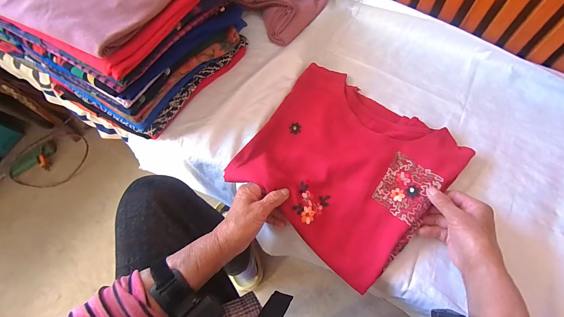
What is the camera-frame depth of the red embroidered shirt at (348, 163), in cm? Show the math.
Opposite edges: (274, 111), (418, 226)
True span across the line of sight ≈ 30.5 cm
Span in pixels = √((418 - 274)² + (226 - 111)²) = 184 px
Focal length ≈ 260 px
Depth = focal length × true span / span in pixels = 260 × 30.5 / 184 = 43.1 cm
